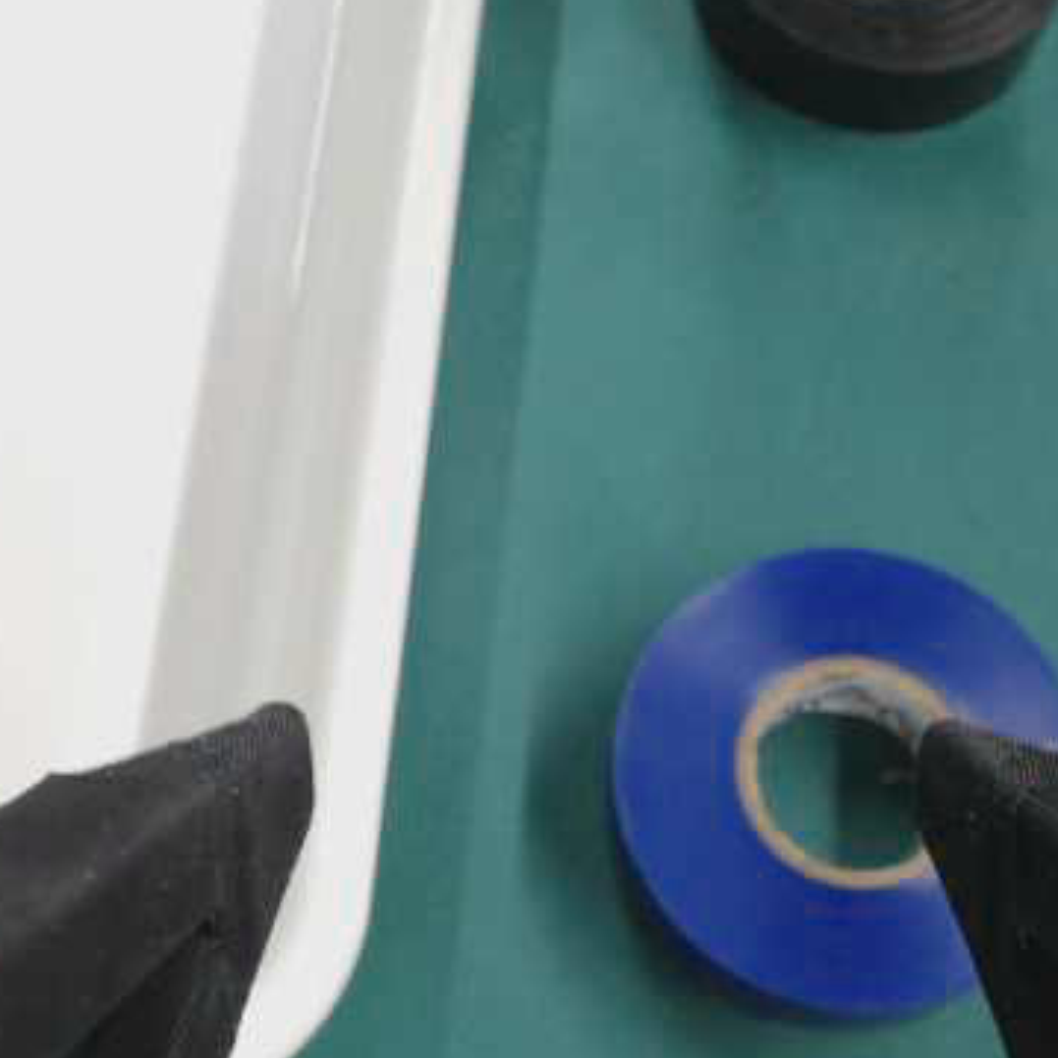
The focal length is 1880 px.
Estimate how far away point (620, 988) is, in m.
0.291
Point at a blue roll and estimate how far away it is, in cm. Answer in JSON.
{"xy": [873, 638], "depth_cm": 29.6}
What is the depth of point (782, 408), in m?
0.327
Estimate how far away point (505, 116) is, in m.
0.341
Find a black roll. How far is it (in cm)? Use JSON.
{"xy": [856, 54], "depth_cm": 33.3}
